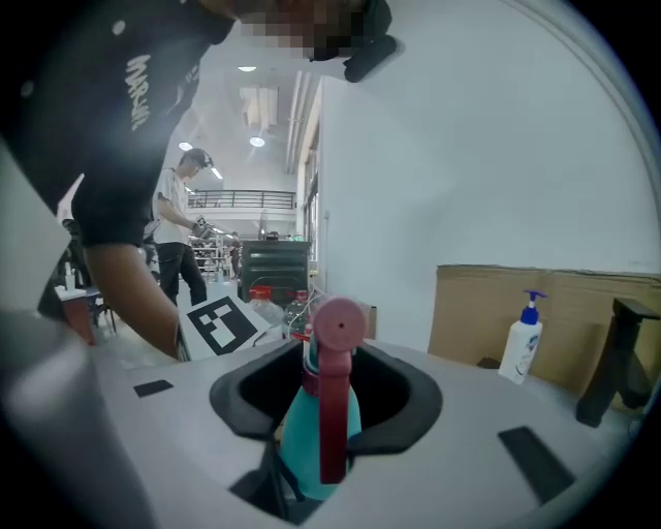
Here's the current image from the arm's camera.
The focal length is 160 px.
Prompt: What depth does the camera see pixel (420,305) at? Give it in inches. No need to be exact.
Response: Maybe 20 in.

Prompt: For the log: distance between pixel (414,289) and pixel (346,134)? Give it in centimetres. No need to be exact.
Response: About 142 cm apart.

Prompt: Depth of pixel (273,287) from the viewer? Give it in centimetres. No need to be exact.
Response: Maybe 106 cm.

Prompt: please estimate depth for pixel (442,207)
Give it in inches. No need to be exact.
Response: I'd estimate 17 in.

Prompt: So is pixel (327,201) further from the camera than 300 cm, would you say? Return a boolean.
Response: False

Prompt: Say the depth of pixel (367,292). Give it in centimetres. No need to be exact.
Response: Estimated at 90 cm.

